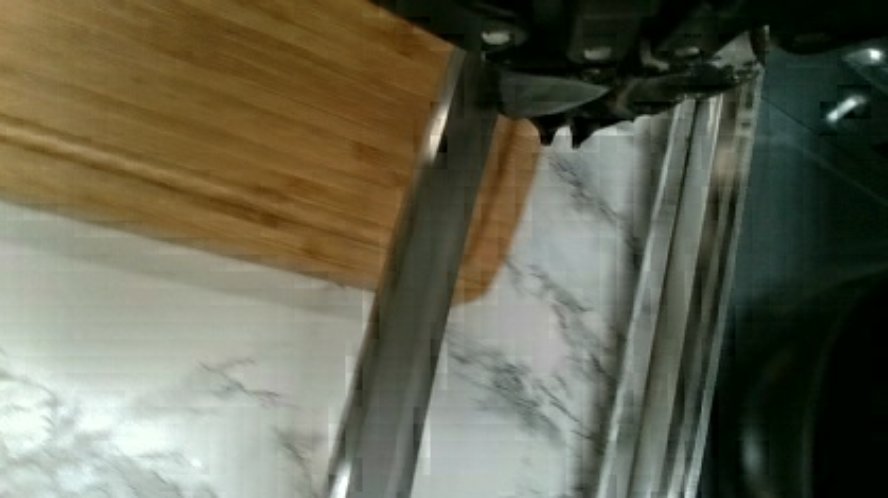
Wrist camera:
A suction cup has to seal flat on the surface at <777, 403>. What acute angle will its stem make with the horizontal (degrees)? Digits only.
0

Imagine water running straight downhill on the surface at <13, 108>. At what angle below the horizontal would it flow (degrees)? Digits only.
1

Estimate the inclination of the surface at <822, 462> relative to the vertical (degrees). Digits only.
87

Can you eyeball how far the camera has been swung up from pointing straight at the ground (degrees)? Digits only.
27

